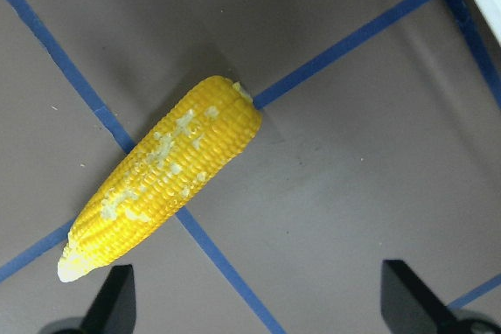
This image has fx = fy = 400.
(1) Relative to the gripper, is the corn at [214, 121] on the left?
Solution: Yes
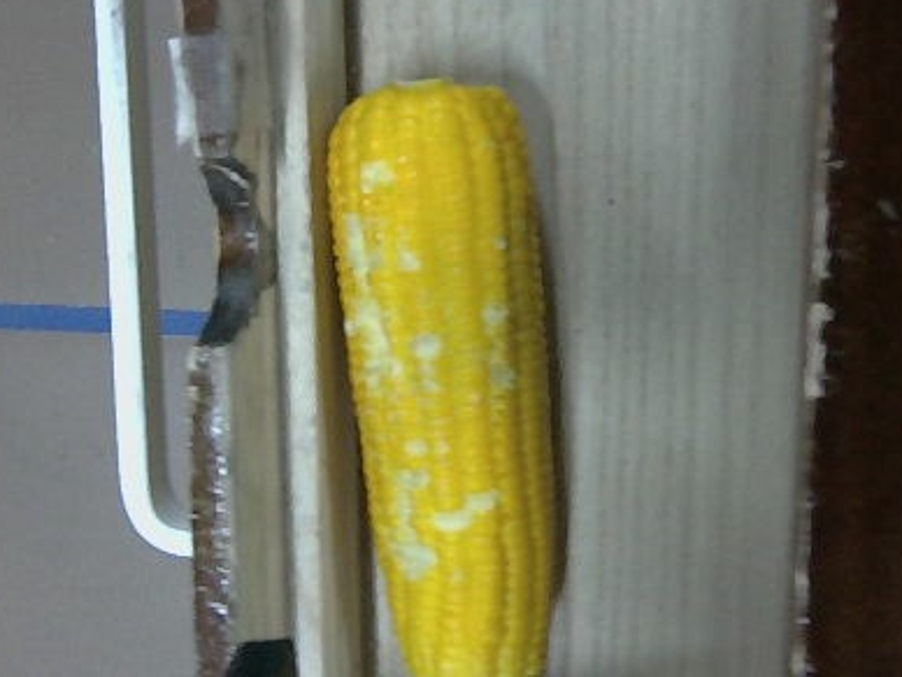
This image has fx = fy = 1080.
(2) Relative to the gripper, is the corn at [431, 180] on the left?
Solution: Yes
